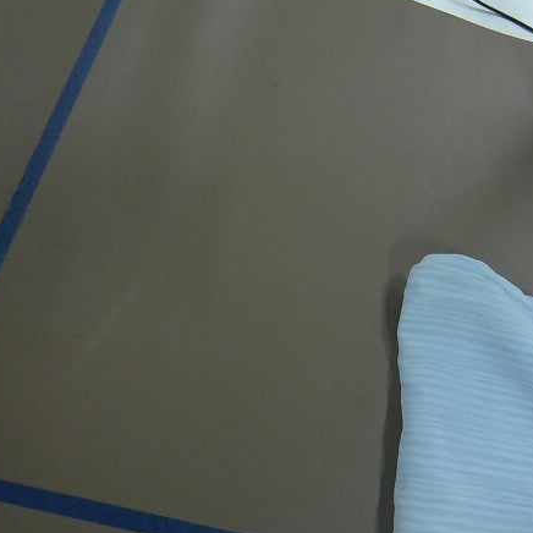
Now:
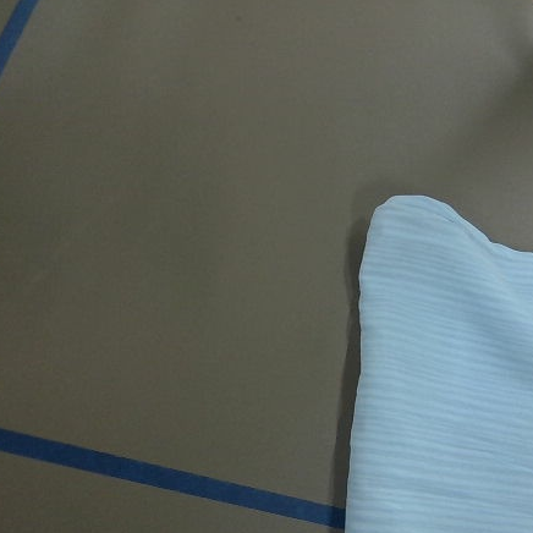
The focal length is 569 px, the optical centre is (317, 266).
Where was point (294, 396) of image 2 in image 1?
[337, 456]
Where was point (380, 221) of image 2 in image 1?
[417, 280]
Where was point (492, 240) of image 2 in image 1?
[526, 293]
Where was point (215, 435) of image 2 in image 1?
[263, 497]
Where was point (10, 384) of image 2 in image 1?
[68, 450]
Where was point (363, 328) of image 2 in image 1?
[403, 385]
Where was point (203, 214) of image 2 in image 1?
[246, 277]
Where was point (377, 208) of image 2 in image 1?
[413, 267]
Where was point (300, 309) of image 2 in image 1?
[341, 368]
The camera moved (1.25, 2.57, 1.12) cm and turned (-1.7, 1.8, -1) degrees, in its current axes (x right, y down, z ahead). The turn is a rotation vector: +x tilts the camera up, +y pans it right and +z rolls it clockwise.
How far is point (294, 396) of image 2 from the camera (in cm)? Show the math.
Match in image 1: (337, 456)
Lens distortion: small
Corrected for the turn = (337, 456) rotated by (1.7, -1.8, 1) degrees = (316, 437)
Disparity in y = 437 - 396 = 41 px
Pixels from centre = 437 - 266 = 171 px
Depth = (focal length * move down - pixels from centre * move ahead) / disparity = (569 * 2.57 - 171 * 1.12) / 41 = (1462.33 - 191.52) / 41 = 1270.81 / 41 = 31.0 cm
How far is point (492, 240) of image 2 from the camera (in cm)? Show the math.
Match in image 1: (526, 293)
Lens distortion: small
Corrected for the turn = (526, 293) rotated by (1.7, -1.8, 1) degrees = (505, 279)
Disparity in y = 279 - 240 = 39 px
Pixels from centre = 279 - 266 = 13 px
Depth = (focal length * move down - pixels from centre * move ahead) / disparity = (569 * 2.57 - 13 * 1.12) / 39 = (1462.33 - 14.56) / 39 = 1447.77 / 39 = 37.1 cm
